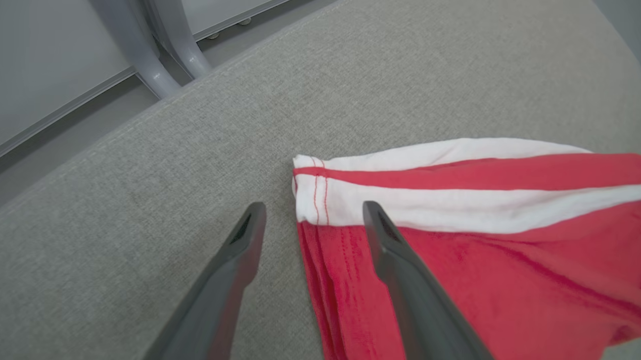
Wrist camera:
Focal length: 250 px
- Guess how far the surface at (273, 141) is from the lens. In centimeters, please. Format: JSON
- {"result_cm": 15.3}
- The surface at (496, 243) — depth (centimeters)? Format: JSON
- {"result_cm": 16.0}
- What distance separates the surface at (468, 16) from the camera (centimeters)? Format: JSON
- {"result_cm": 25.2}
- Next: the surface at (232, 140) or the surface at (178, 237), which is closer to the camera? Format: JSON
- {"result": "surface at (178, 237)"}
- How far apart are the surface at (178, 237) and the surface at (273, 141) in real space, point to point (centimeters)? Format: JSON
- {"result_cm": 7.4}
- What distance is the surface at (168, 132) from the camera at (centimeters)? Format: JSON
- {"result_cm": 14.2}
